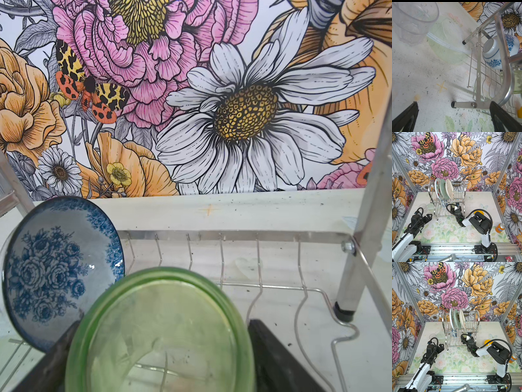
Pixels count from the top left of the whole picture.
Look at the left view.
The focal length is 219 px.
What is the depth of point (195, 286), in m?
0.09
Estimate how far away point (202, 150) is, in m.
0.42
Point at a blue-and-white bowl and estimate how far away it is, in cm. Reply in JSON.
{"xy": [60, 271], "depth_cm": 21.9}
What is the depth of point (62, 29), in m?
0.38
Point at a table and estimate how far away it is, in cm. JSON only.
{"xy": [284, 210], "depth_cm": 34.9}
